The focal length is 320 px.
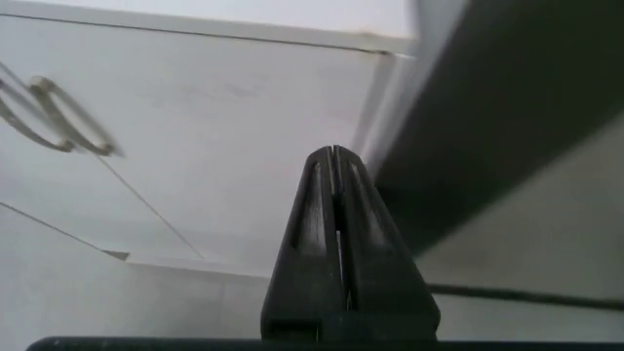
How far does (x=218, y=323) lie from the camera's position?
0.880 meters

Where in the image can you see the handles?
(58, 123)

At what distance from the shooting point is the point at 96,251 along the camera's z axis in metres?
0.921

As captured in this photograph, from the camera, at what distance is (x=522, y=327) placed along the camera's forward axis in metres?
0.909

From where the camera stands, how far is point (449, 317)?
0.911 metres

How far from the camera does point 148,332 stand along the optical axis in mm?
861
